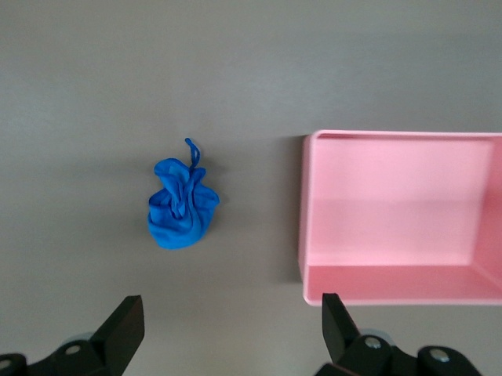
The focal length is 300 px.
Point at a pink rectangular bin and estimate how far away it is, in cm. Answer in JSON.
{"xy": [401, 215], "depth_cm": 50.0}
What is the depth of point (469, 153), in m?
0.480
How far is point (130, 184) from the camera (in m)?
0.483
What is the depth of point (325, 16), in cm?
43.2
